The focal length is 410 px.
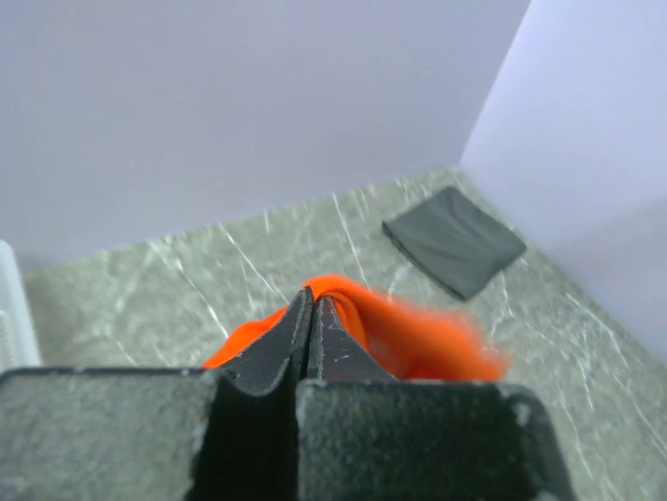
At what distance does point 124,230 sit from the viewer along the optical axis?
0.66m

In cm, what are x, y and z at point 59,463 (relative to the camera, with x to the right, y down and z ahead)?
(-2.0, 1.5, 3.0)

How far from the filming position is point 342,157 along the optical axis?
0.79 meters

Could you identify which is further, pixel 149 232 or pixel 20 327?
pixel 149 232

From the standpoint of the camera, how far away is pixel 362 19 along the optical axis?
1.974ft

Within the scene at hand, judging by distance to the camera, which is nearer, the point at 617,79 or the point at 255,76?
the point at 255,76

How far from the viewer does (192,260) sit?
0.68m

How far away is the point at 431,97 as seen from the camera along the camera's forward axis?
790 millimetres

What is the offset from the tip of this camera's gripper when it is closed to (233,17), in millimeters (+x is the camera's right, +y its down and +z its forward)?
(-118, -316, 363)

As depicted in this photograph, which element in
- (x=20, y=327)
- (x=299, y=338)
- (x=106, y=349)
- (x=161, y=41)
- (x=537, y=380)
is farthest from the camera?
(x=537, y=380)

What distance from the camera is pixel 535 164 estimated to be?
81.9cm

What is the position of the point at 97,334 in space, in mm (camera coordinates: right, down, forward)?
(-327, 113, 564)

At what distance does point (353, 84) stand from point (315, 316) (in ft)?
2.08

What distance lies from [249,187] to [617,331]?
0.70 m

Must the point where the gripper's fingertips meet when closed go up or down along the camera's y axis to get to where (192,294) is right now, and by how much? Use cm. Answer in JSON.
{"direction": "down", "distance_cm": 4.7}

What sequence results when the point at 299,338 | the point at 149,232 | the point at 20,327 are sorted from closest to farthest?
the point at 299,338, the point at 20,327, the point at 149,232

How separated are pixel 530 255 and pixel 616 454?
0.37 meters

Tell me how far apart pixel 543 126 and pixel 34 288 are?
917mm

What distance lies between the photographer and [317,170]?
30.57 inches

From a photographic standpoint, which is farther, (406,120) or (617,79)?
(406,120)

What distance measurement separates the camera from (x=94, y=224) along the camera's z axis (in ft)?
2.04

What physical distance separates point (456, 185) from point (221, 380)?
0.96m

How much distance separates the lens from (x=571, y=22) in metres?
0.69

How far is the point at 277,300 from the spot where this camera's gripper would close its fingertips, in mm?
509

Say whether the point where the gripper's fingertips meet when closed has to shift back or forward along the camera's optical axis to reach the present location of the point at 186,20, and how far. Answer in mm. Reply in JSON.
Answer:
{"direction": "forward", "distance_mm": 338}

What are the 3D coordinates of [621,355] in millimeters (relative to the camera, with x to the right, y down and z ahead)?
(488, 172, 680)

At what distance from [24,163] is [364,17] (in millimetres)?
505
